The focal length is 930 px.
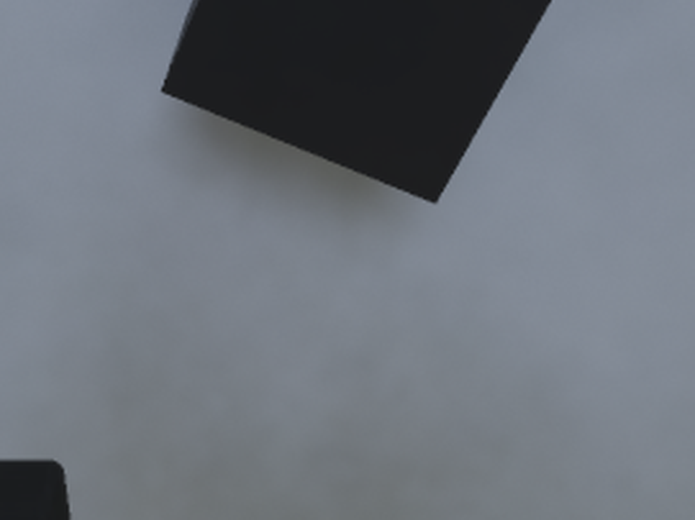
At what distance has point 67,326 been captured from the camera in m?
0.239

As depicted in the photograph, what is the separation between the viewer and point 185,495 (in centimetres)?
26.9

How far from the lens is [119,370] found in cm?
24.7

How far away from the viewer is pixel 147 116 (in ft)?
0.694

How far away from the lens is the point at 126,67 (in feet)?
0.674

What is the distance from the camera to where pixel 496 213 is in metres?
0.231

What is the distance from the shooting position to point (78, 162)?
0.216 metres
